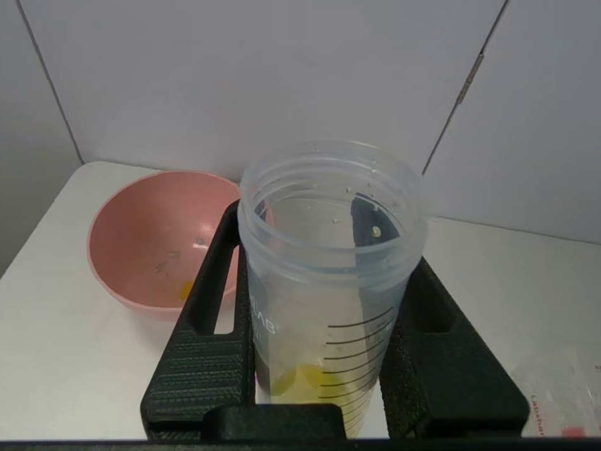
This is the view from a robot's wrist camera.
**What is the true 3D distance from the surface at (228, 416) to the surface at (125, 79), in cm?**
approx. 40.7 cm

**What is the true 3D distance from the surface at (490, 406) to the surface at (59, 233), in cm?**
approx. 46.4 cm

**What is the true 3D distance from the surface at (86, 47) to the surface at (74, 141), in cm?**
approx. 14.3 cm

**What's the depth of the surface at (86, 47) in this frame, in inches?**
approx. 14.4 in

